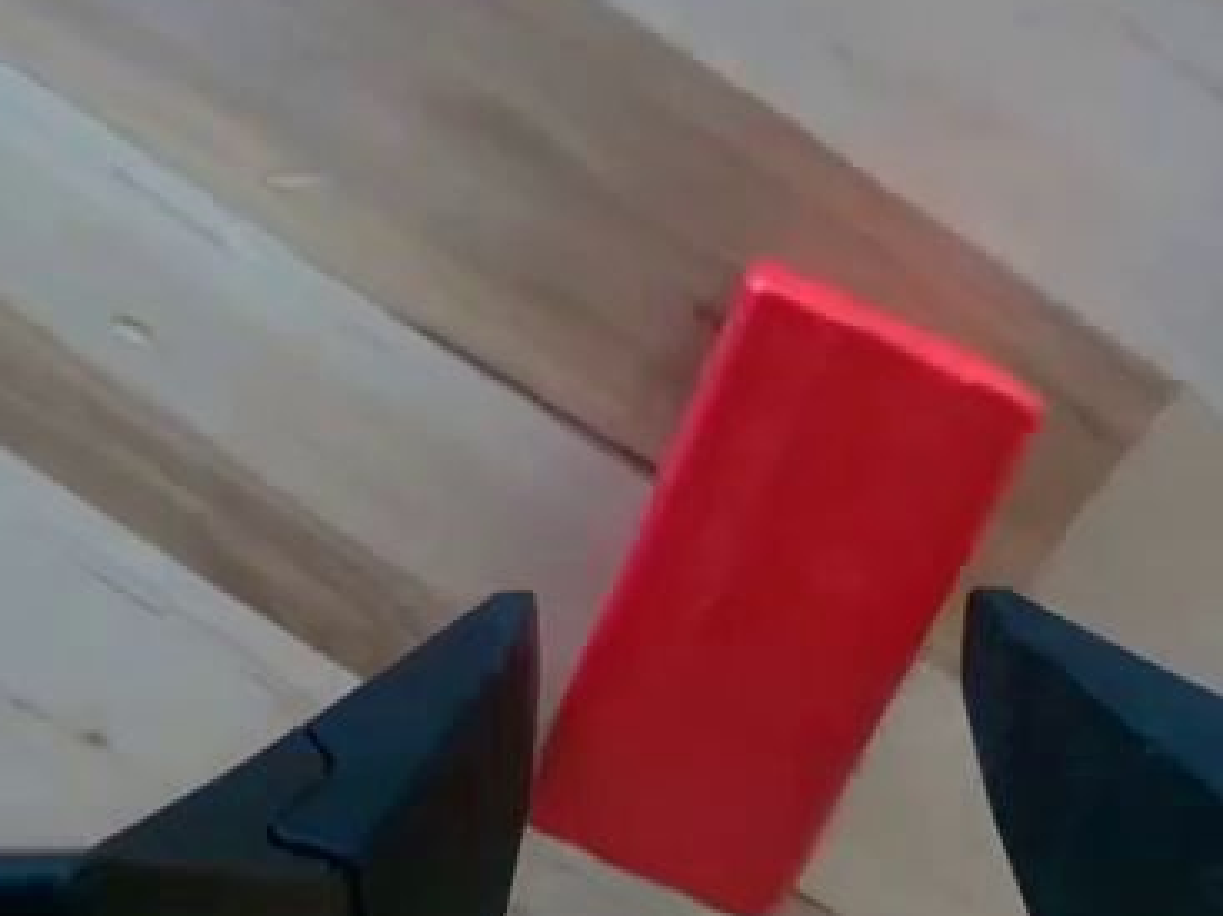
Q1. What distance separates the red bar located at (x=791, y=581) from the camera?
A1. 10.2 cm

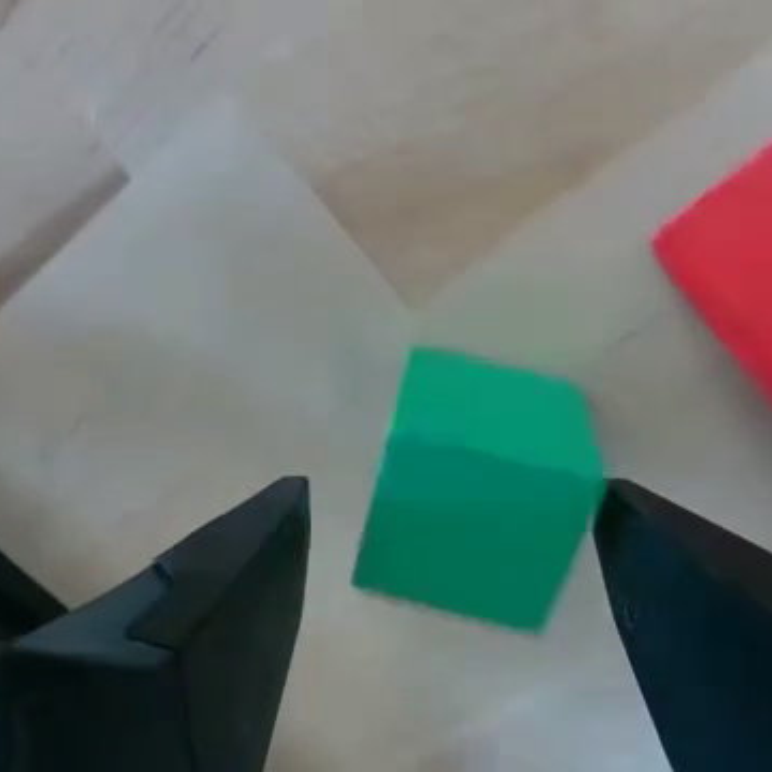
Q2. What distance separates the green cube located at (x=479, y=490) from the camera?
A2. 9.7 cm

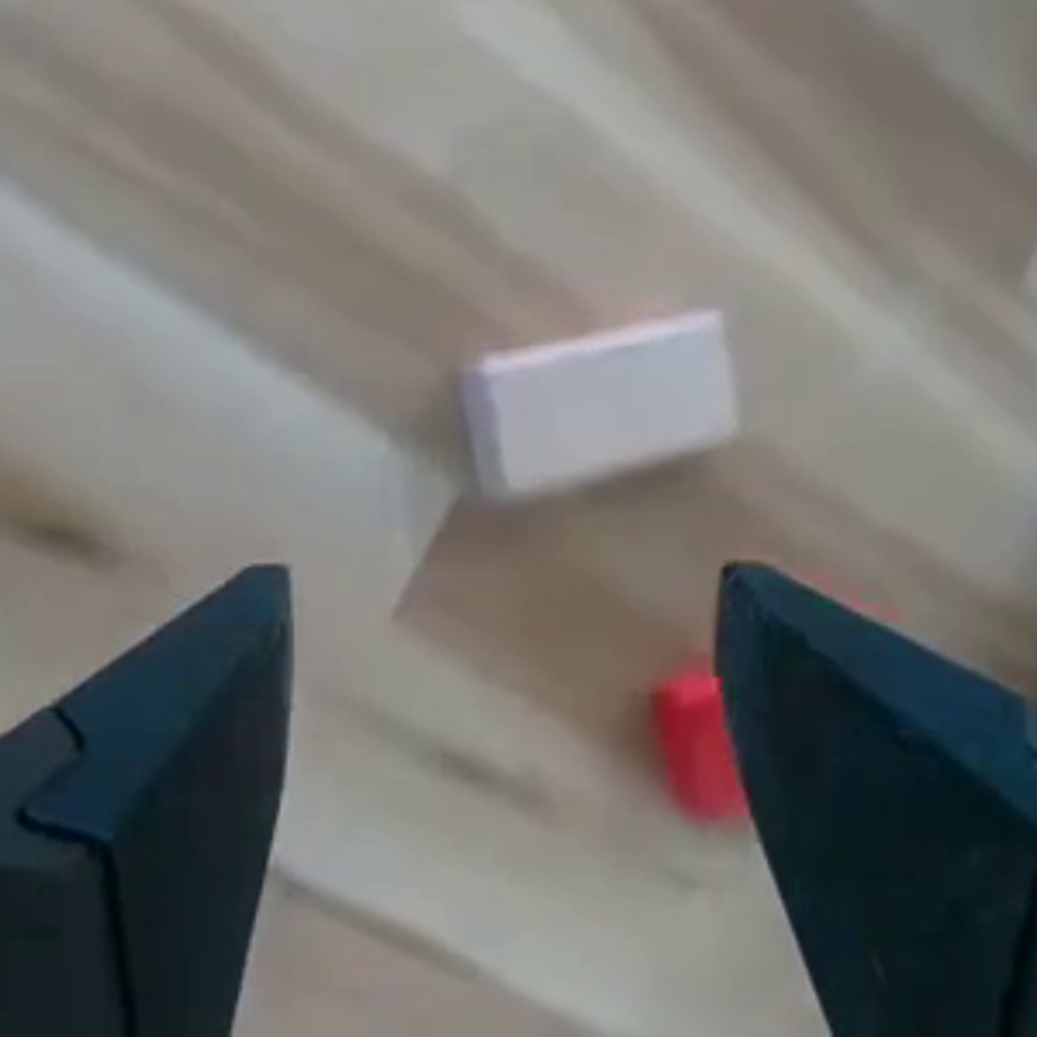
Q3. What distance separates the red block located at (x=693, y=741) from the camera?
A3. 25.7 cm

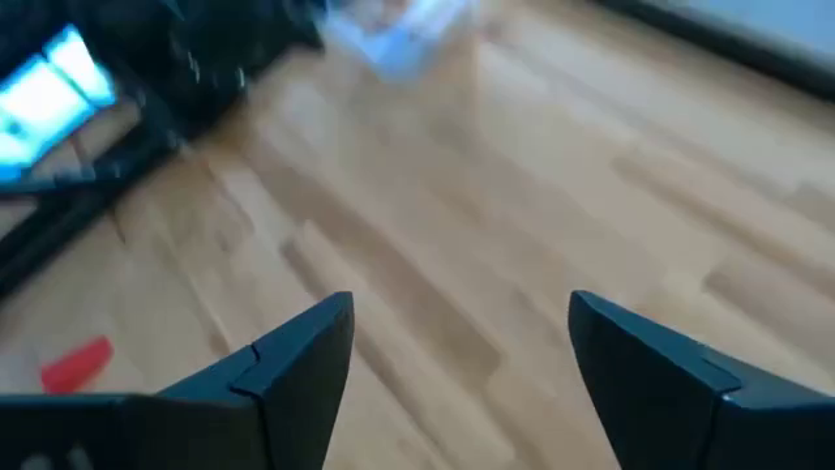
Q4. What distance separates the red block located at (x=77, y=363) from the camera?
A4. 41.4 cm

